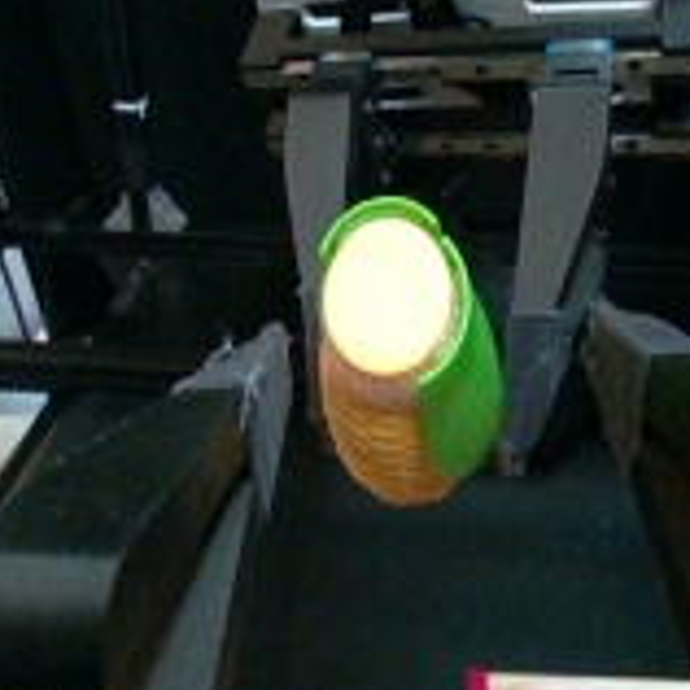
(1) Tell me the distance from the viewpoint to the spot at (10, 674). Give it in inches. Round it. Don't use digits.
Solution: three inches
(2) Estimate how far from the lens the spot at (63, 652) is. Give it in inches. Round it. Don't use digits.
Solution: three inches
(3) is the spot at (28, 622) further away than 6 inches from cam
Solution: no
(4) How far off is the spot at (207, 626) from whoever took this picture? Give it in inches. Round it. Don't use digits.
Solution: four inches
